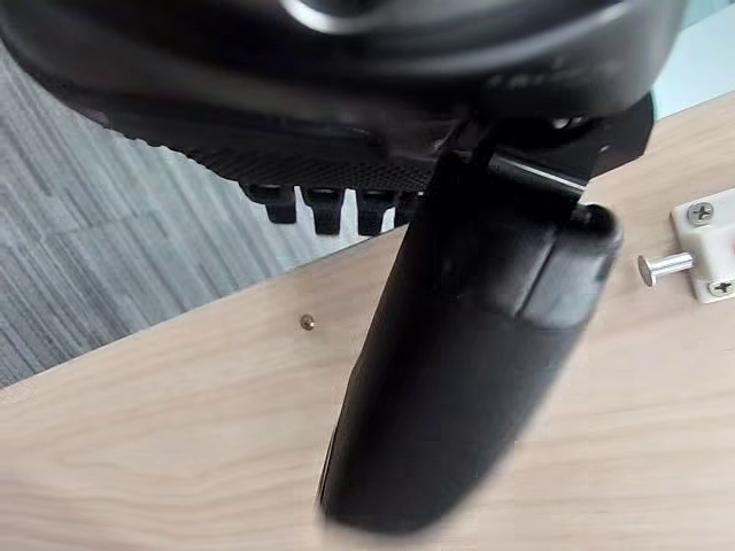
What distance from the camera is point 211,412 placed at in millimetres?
215

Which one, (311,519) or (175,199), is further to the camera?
(175,199)

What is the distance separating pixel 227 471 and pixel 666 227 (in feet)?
0.852

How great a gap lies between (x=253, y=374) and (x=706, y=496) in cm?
21.1

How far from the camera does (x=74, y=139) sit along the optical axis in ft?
2.424

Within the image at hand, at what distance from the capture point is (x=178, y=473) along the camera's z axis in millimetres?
240

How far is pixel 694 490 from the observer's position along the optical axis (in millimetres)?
130

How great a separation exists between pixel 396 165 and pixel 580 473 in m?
0.149

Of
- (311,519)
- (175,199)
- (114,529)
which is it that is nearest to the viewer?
(311,519)

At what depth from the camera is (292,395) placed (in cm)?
19.0

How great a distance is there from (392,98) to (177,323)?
212mm

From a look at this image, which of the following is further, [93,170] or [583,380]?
[93,170]

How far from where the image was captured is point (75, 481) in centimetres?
29.5

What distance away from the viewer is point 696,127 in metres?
0.109

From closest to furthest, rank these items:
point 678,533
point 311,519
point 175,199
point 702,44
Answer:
1. point 702,44
2. point 678,533
3. point 311,519
4. point 175,199

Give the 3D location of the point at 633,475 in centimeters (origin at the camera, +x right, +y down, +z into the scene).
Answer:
(10.0, 7.2, 13.6)

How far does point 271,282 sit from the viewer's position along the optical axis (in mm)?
179

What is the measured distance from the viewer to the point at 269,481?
0.688 feet

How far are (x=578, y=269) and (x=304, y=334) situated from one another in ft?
0.497

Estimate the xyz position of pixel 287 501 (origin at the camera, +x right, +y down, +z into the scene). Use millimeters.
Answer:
(-57, 124, 207)

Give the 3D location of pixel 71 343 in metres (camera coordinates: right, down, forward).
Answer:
(-0.582, 0.094, 0.645)

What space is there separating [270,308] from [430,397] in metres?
0.148

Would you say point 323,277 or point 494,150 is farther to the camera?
point 323,277
